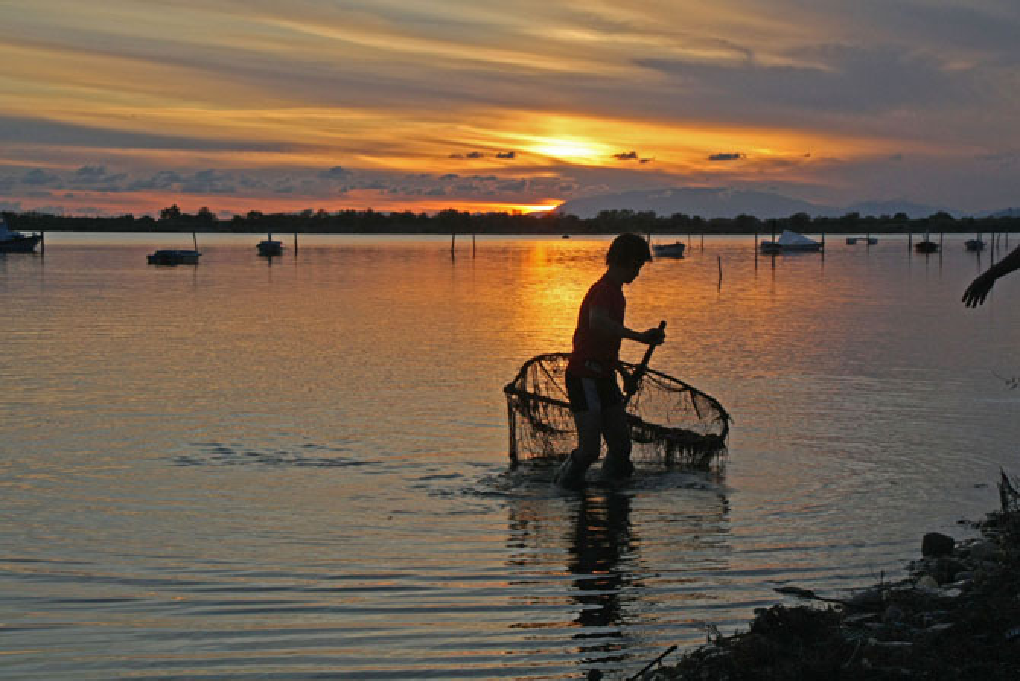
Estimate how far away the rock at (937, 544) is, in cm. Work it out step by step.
Endpoints: (921, 544), (955, 544)
Real size ≈ 25.0 cm
Size in pixels = 955 - 921 = 34 px
Focal length ≈ 1050 px
Distance from the camera = focal length × real size / size in pixels = 1050 × 25.0 / 34 = 772.1 cm
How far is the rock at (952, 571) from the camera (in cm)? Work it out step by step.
Endpoints: (932, 570), (968, 570)
Real size ≈ 23.0 cm
Size in pixels = 968 - 932 = 36 px
Distance from the camera = focal length × real size / size in pixels = 1050 × 23.0 / 36 = 670.8 cm
